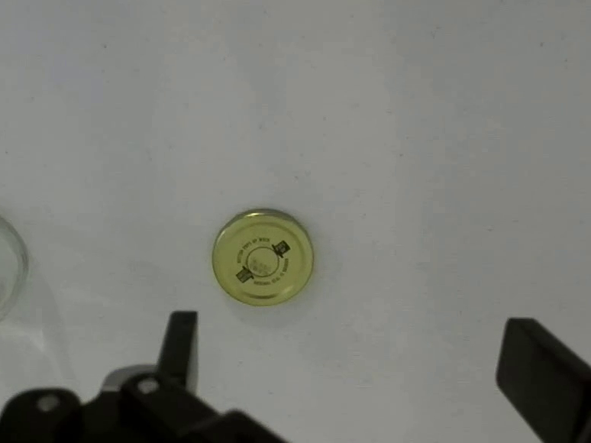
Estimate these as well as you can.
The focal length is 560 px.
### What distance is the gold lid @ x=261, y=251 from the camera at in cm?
35.5

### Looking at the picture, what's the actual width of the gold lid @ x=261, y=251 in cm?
6.4

